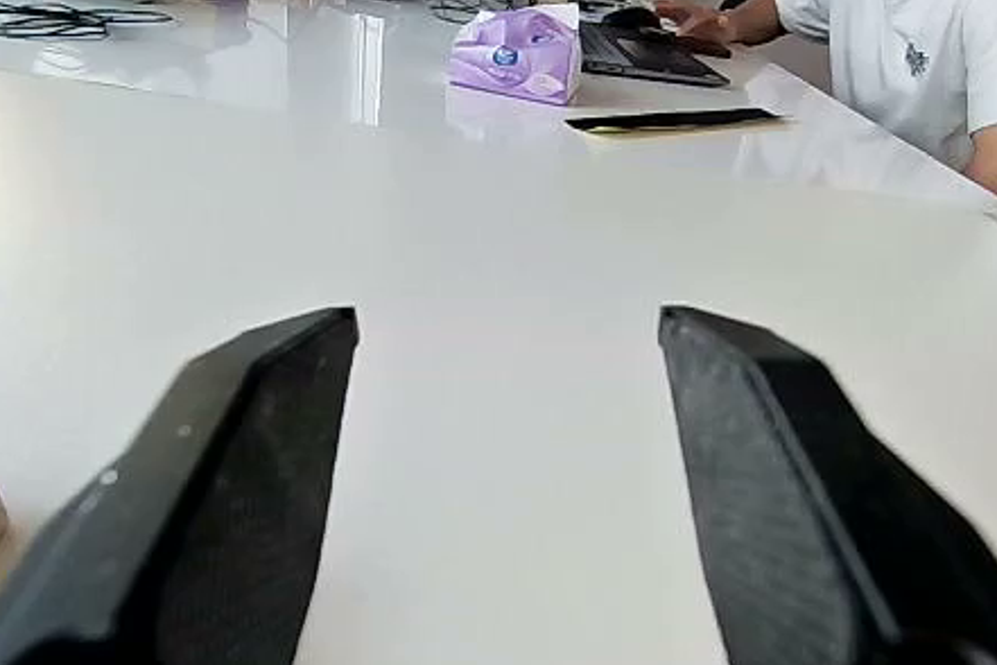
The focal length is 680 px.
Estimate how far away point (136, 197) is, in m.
0.351
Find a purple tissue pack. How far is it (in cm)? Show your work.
Location: (516, 53)
Endpoints: (451, 55), (579, 55)
Size in the image = 579 - 451 = 128 px
Physical size ≈ 12.0 cm
Distance = focal length · physical size / size in the image = 680 · 12.0 / 128 = 63.8 cm
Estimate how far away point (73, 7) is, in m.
0.683
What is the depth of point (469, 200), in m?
0.413
